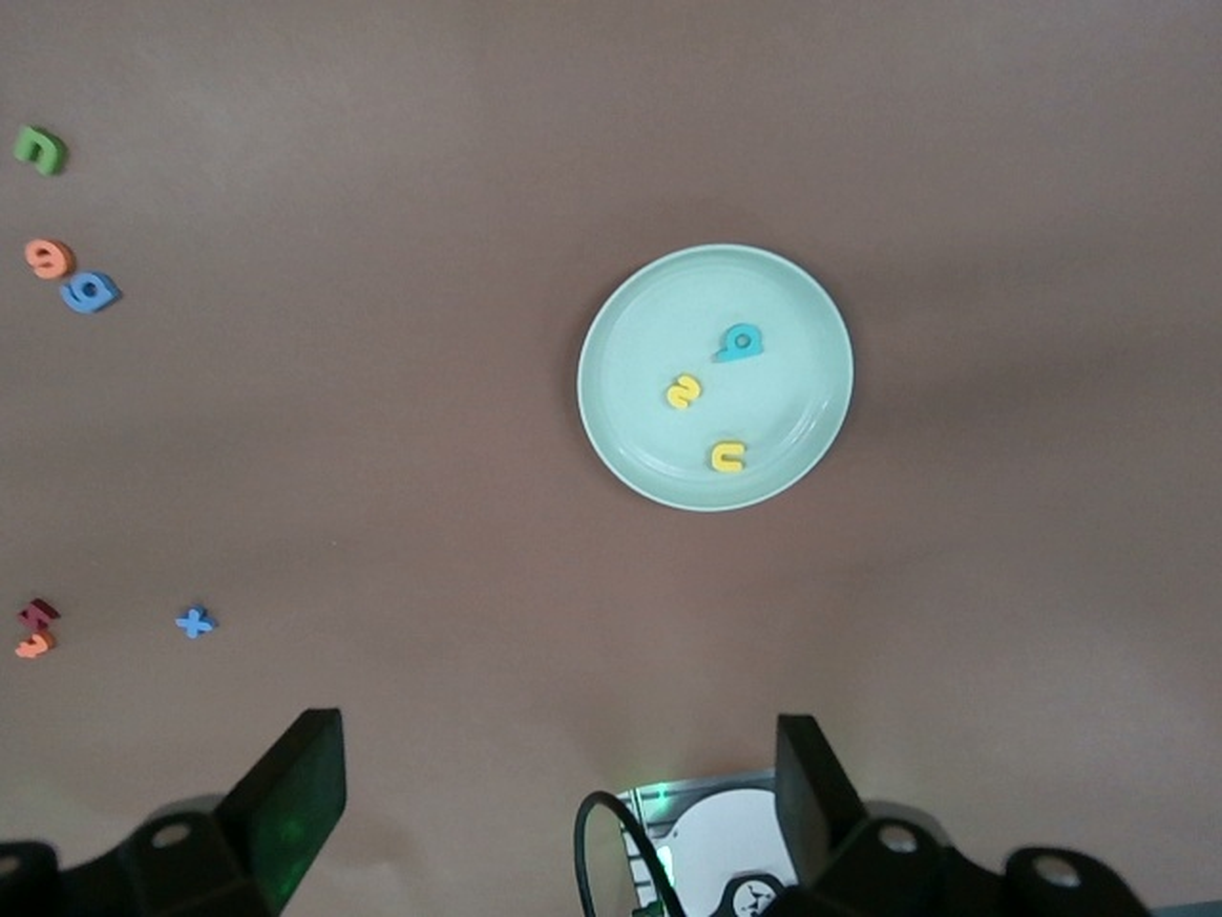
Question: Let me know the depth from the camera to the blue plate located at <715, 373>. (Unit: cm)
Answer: Roughly 55.0 cm

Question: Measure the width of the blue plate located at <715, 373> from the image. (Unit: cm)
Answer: Roughly 19.6 cm

